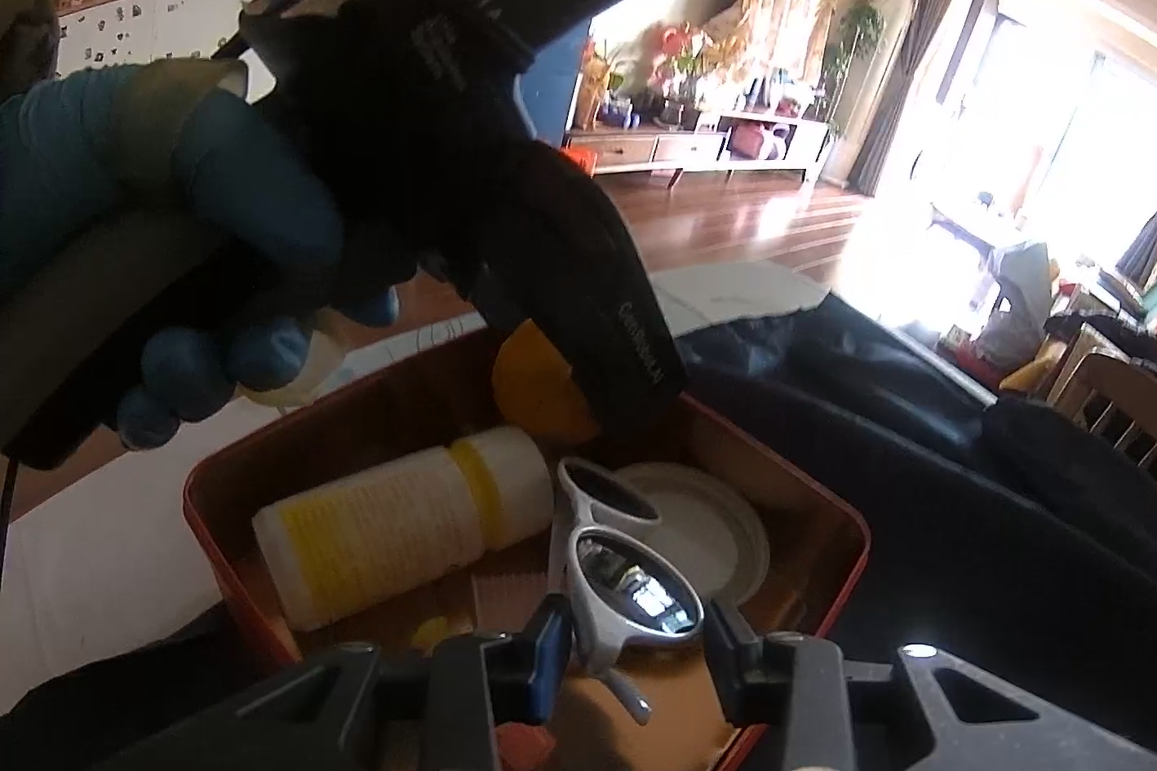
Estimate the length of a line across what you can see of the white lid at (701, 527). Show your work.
Actual size: about 7.5 cm
Endpoints: (636, 463), (760, 584)
Size in pixels = sqrt((760 - 636)^2 + (584 - 463)^2) = 173 px
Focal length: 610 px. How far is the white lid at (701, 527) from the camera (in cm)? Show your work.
Distance = focal length * actual size / size in pixels = 610 * 7.5 / 173 = 26.4 cm
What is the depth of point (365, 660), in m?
0.083
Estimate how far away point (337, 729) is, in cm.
6.4
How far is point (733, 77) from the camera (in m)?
2.896
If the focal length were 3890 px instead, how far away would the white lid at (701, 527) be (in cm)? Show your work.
Distance = focal length * actual size / size in pixels = 3890 * 7.5 / 173 = 168.6 cm
